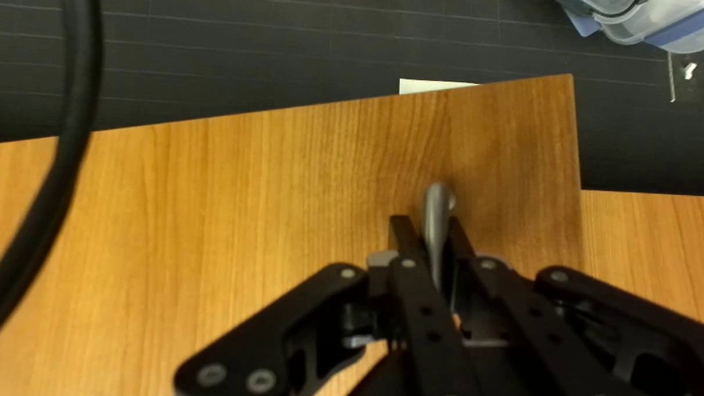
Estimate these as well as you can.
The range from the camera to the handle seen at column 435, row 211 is 15.2 cm.
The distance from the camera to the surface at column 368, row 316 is 12.0 cm.
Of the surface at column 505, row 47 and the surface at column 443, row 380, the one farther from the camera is the surface at column 505, row 47.
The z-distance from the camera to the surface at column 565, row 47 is 77.0 cm.
